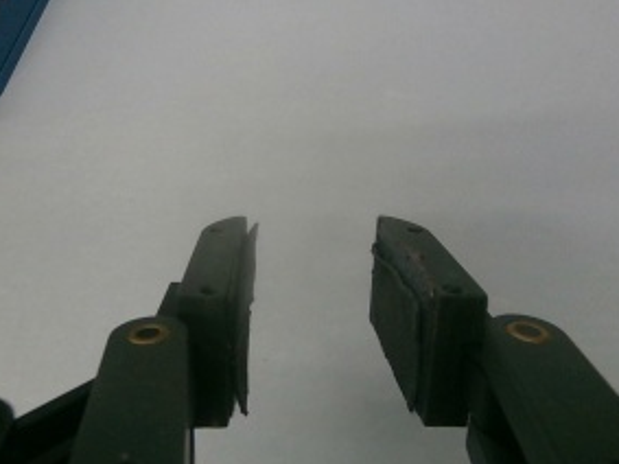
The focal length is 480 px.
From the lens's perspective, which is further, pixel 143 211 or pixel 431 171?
pixel 143 211

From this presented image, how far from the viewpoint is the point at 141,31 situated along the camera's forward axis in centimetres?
26.2

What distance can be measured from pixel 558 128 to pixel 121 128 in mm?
186

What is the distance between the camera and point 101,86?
0.25 m

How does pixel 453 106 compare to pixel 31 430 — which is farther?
pixel 453 106

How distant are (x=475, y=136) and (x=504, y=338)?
11.1 cm

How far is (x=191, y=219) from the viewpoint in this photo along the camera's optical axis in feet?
0.61

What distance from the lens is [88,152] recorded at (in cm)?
22.6

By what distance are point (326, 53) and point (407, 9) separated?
1.52 inches

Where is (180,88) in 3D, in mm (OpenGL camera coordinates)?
(-63, 70, -227)

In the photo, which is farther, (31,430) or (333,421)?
(333,421)

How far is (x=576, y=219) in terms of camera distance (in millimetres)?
144

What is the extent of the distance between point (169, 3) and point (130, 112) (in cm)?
8.2

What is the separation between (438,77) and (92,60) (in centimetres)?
19.6

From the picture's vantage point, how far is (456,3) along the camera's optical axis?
7.84 inches

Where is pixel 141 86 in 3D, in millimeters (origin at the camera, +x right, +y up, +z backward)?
(-87, 75, -238)

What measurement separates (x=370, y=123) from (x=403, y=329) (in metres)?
0.12

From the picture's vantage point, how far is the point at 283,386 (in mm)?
145

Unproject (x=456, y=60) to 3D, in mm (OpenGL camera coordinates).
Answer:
(55, 66, -185)

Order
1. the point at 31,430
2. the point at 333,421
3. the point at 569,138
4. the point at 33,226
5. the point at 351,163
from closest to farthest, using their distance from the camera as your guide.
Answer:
the point at 31,430, the point at 333,421, the point at 569,138, the point at 351,163, the point at 33,226

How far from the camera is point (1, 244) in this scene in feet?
0.70

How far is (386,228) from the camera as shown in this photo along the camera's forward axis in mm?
97

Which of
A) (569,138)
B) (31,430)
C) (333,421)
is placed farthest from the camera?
(569,138)
